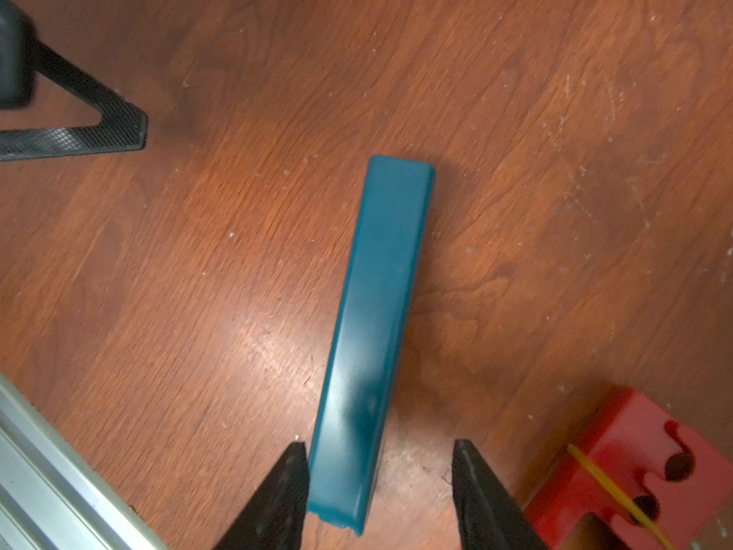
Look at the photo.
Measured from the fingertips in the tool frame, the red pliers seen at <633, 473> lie 3.7 inches to the right, 1.0 inches down and 0.6 inches forward.
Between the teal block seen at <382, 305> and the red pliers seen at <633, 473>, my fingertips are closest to the teal block.
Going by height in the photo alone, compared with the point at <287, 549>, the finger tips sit higher.
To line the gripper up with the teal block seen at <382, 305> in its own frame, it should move 0.1 inches to the left and 1.0 inches up.
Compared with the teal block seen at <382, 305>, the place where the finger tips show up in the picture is lower.
